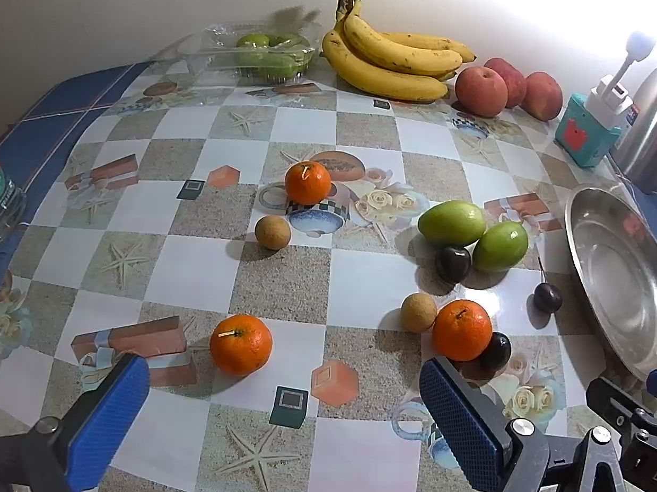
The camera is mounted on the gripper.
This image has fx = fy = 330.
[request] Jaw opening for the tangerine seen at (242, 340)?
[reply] 4 cm
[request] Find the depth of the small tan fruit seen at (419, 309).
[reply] 19 cm
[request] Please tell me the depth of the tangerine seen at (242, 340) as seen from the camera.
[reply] 18 cm
